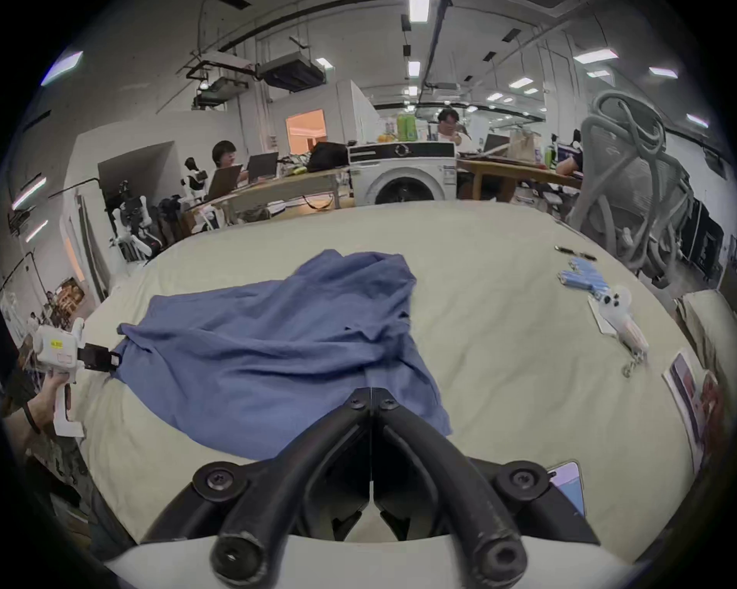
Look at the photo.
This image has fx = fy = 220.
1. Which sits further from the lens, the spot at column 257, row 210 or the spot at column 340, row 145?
The spot at column 257, row 210
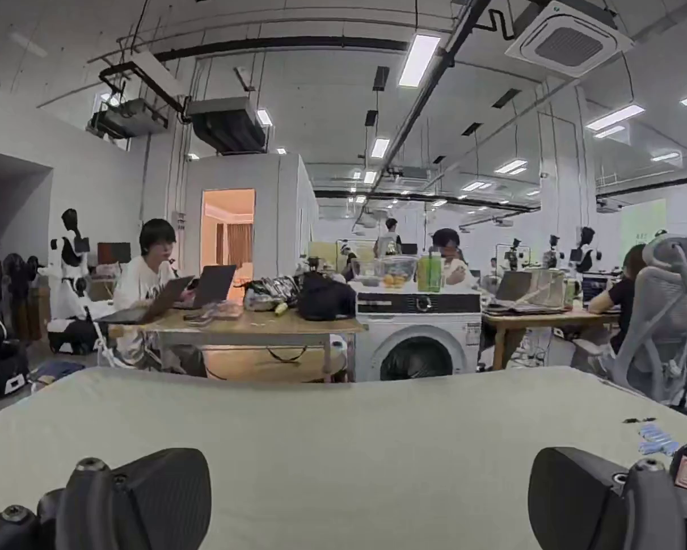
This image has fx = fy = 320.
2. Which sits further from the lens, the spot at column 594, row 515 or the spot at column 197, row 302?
The spot at column 197, row 302
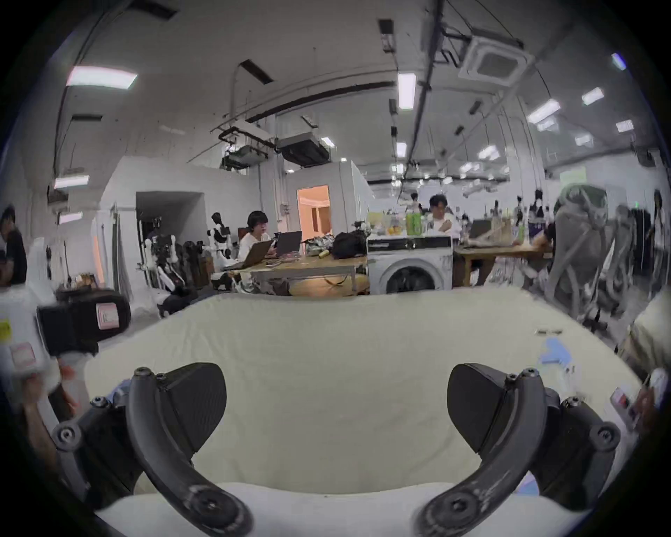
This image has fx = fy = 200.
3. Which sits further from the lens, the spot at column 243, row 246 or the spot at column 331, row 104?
The spot at column 331, row 104
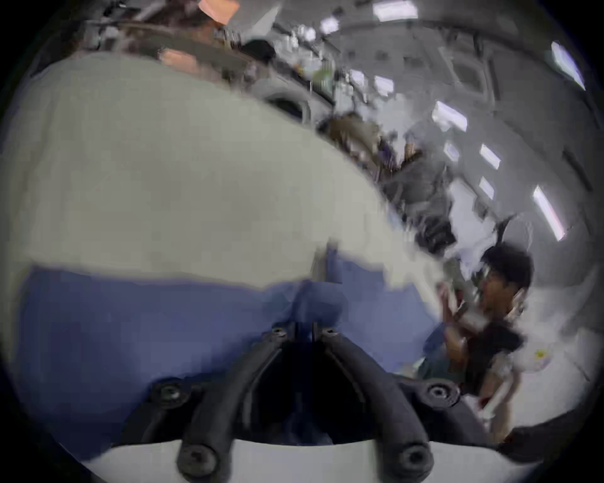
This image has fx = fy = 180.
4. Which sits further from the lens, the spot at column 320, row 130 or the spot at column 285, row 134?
The spot at column 320, row 130
